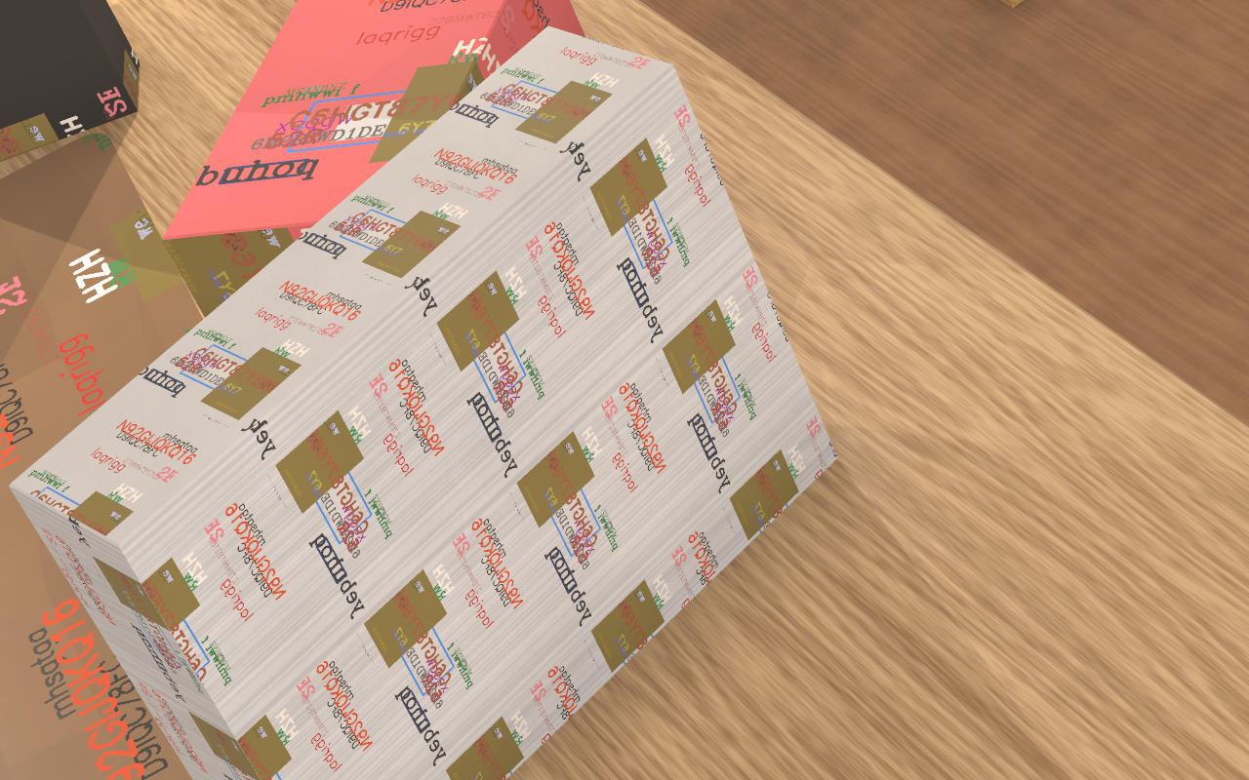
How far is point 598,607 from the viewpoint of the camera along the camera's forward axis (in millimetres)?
1044

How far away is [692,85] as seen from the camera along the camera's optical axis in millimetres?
1296

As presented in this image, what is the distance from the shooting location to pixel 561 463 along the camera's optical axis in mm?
1016

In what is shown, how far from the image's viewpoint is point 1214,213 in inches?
100.00

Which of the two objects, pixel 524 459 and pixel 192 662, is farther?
pixel 524 459

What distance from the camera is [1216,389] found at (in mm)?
2390

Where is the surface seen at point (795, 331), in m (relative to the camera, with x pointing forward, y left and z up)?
(1.158, -0.059, 0.020)

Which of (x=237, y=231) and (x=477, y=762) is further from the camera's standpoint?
(x=237, y=231)

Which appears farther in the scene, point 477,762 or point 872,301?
point 872,301

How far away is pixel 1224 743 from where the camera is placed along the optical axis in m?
0.95

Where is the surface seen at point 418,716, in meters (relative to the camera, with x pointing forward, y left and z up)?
(1.006, 0.062, -0.098)

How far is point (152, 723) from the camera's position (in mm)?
1119

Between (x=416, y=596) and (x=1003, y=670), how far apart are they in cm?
17.6

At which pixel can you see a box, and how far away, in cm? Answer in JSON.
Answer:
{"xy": [444, 444], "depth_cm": 98.3}

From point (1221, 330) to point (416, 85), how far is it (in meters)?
1.30

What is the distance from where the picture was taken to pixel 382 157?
1212mm

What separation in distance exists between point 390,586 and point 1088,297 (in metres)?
1.59

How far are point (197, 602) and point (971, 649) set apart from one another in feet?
0.78
